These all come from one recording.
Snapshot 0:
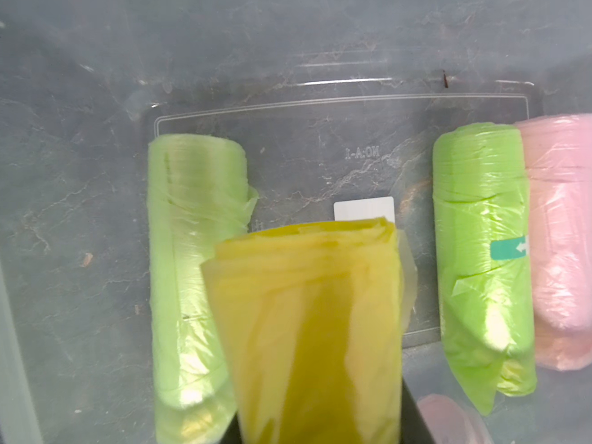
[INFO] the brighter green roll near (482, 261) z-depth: 16.5 centimetres
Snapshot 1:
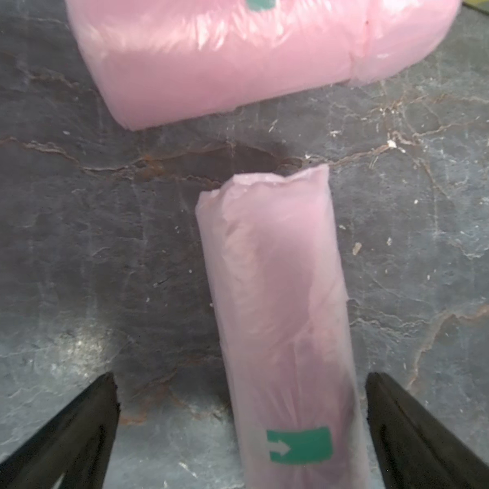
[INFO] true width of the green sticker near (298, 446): 1.0 centimetres
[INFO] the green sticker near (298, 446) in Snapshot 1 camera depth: 8.5 centimetres
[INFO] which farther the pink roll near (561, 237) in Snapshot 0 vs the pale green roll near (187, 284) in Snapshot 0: the pink roll
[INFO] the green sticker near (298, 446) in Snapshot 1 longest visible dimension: 2.0 centimetres
